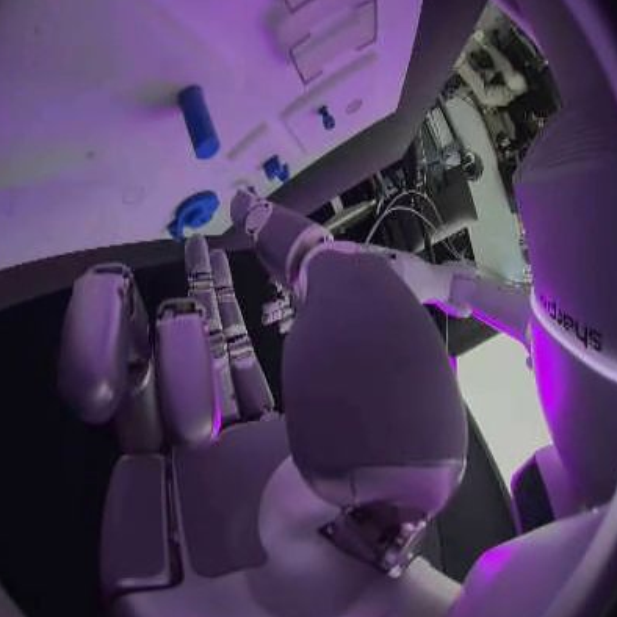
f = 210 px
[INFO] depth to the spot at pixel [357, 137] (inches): 12
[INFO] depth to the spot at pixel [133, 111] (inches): 3
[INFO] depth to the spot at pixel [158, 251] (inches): 12
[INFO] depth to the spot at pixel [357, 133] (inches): 12
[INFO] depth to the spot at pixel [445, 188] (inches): 52
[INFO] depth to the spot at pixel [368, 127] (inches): 12
